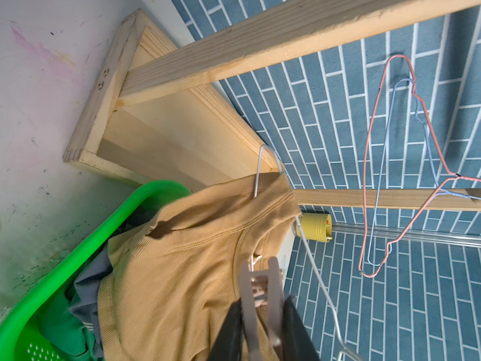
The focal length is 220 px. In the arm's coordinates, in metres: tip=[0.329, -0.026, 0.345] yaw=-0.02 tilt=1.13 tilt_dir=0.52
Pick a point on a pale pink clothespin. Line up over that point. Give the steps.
Pale pink clothespin: pixel (260, 292)
Where the gripper would land: (16, 230)
Offset right in the image ~ -0.007 m (measured parallel to the ground, though from here the point appears right of the landing spot)
Offset up in the image ~ 0.008 m (measured parallel to the ground, though from here the point appears below the landing spot)
Image right, in the arm's axes = (cos(yaw), sin(yaw)) = (cos(-0.02), sin(-0.02)) = (1.000, -0.020)
Image up, in the arm's axes = (-sin(yaw), cos(yaw)) = (0.020, 1.000)
Move = offset right * image right + offset up * image up = -0.007 * (1.000, -0.020) + 0.008 * (0.020, 1.000) = (-0.007, 0.008) m
Target = tip + move = (0.329, -0.026) + (-0.007, 0.008) = (0.322, -0.018) m
Length of the move = sqrt((-0.007)**2 + 0.008**2) = 0.011 m
Lined up before moving (within 0.02 m)? 0.011 < 0.02, so yes
